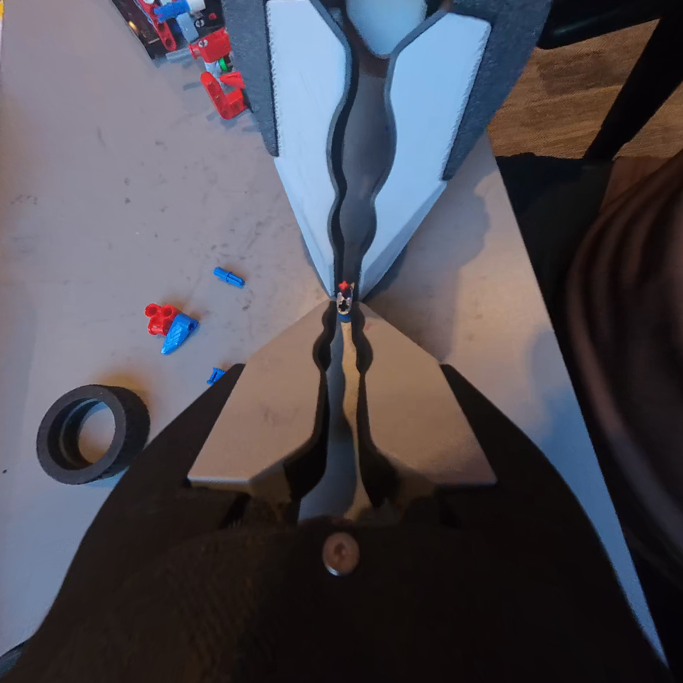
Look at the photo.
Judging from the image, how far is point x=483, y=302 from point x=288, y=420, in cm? approx. 11.7cm
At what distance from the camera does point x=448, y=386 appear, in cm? approx. 8.8cm
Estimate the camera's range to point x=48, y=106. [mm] approx. 208mm
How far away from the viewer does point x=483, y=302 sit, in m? approx. 0.152m
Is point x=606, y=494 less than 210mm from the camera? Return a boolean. true
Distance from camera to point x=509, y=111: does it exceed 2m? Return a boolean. false
